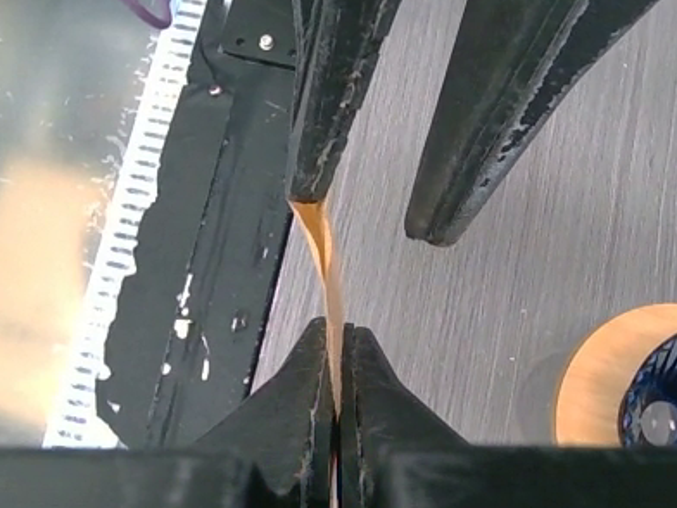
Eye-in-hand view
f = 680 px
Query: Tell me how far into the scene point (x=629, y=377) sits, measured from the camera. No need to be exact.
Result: About 12 in.
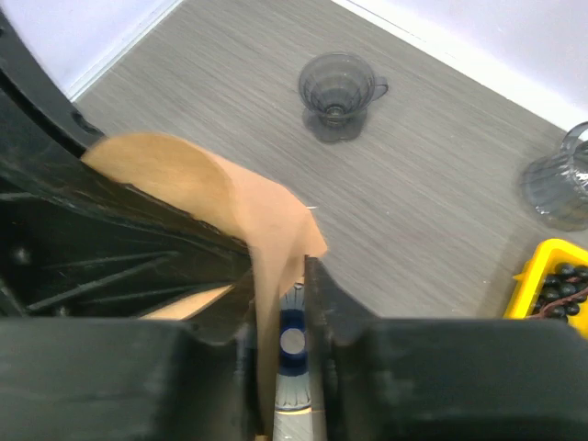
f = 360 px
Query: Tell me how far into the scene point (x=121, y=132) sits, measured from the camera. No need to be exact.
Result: About 22 in.
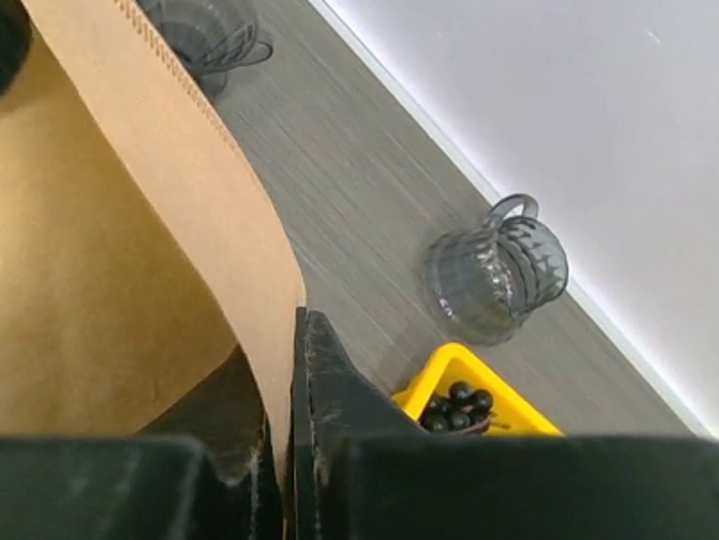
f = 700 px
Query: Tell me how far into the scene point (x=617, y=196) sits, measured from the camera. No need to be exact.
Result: About 27 in.
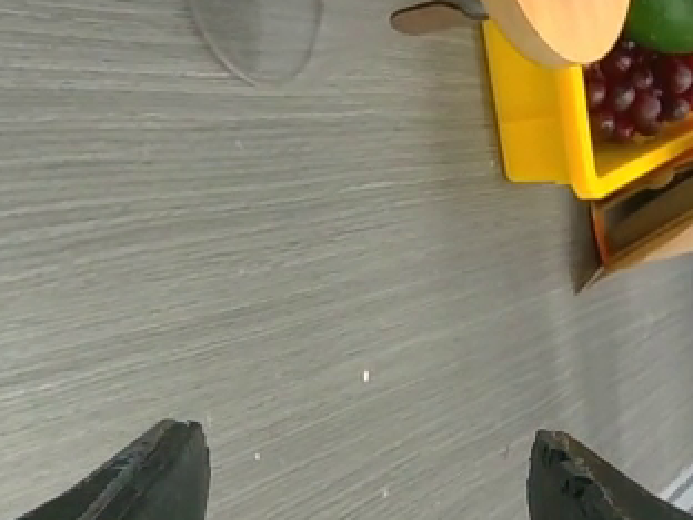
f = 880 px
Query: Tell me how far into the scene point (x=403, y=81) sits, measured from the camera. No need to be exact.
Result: About 18 in.
